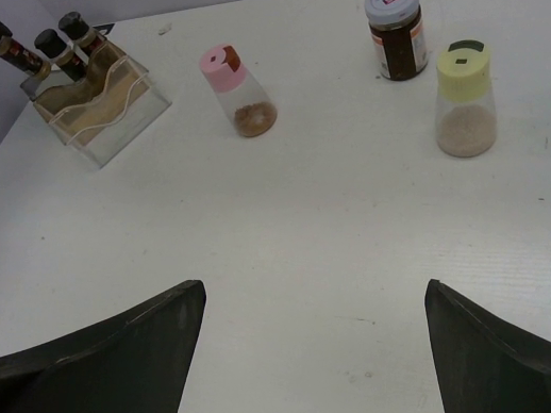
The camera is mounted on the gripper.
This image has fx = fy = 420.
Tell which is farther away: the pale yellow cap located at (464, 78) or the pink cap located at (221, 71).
The pink cap.
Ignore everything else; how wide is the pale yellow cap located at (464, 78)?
Around 1.7 inches.
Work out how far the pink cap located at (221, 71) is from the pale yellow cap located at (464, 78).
Around 10.8 inches.
